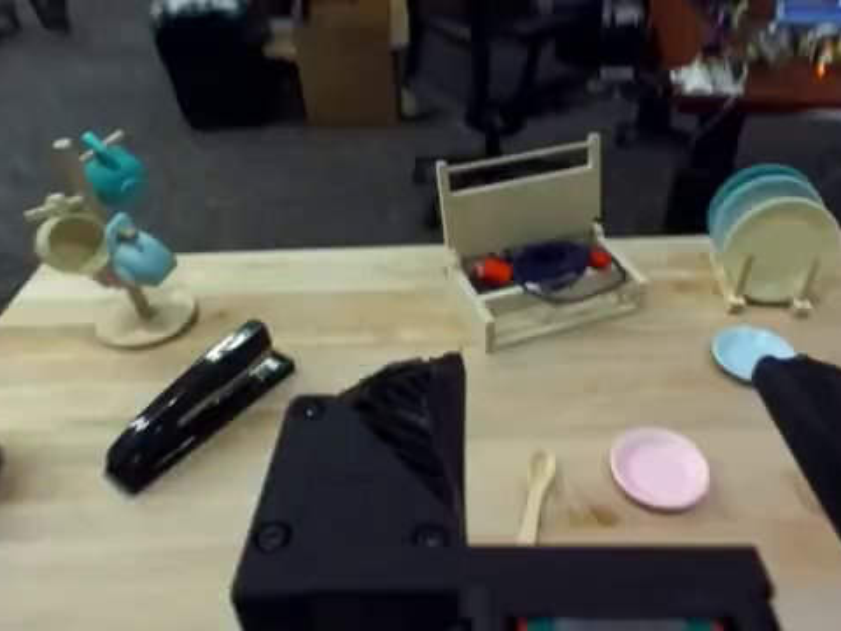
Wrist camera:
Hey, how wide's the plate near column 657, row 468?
8.0 cm
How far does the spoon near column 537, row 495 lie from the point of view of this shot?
51.3 cm
